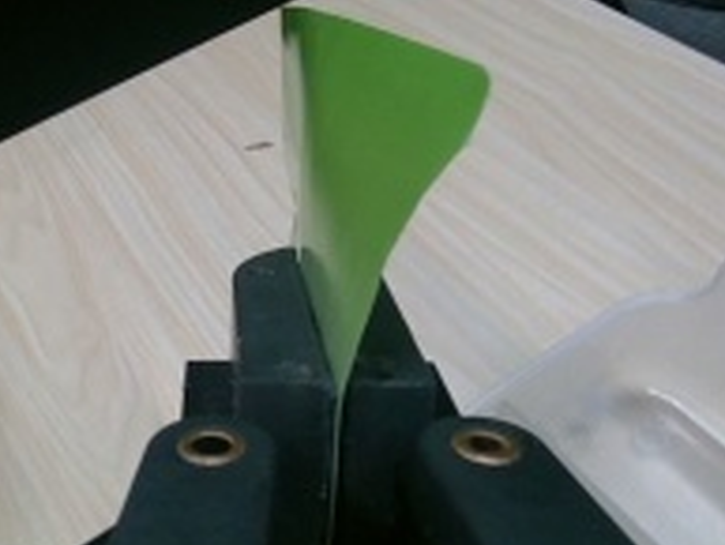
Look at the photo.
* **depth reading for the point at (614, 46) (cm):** 46.9
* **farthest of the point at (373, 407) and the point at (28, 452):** point at (28, 452)
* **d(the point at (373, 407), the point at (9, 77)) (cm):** 99.5
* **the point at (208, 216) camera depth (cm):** 40.7
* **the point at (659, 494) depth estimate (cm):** 30.4
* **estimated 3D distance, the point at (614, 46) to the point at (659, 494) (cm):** 26.1
